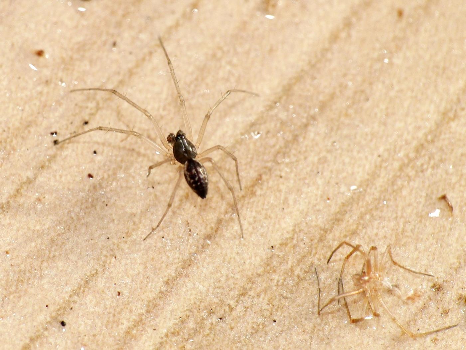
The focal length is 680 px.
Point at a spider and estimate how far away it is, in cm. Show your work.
Position in the image: (178, 146)
Edge pixels: (76, 88), (243, 234)
Span in the image = √((243 − 76)² + (234 − 88)²) = 222 px
True span ≈ 1.2 cm
Depth = focal length × true span ÷ span in the image = 680 × 1.2 ÷ 222 = 3.7 cm
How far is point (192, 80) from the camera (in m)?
0.036
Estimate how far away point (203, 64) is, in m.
0.036
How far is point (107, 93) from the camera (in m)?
0.035
